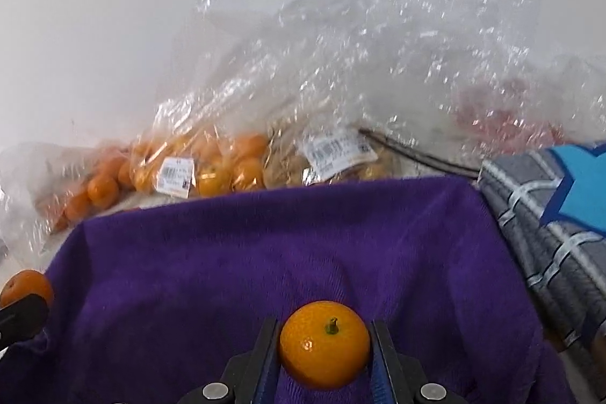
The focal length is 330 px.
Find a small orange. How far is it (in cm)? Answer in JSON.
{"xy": [325, 345], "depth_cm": 9.9}
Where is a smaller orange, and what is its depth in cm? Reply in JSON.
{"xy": [247, 175], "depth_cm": 28.1}
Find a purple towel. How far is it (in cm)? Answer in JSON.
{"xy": [164, 292], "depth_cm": 21.3}
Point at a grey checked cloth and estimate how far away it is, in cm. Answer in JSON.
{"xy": [597, 292], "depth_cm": 11.1}
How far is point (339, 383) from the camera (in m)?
0.100
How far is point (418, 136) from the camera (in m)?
0.248
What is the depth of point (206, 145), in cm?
29.3
